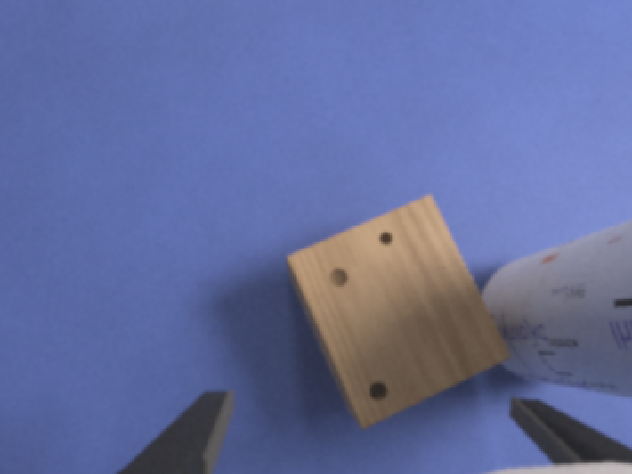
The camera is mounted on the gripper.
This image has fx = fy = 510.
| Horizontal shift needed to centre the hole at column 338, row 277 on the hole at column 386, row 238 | 22 millimetres |
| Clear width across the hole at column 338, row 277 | 6 millimetres |
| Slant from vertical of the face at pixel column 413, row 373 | 90 deg |
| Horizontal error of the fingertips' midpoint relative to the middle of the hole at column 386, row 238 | 53 millimetres |
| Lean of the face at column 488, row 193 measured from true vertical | 90 deg |
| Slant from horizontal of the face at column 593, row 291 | 90 deg |
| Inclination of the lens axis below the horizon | 79 deg |
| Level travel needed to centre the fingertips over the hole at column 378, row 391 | 7 millimetres |
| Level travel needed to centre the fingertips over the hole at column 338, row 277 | 38 millimetres |
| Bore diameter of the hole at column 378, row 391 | 6 millimetres |
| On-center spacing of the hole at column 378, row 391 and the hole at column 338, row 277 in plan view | 40 millimetres |
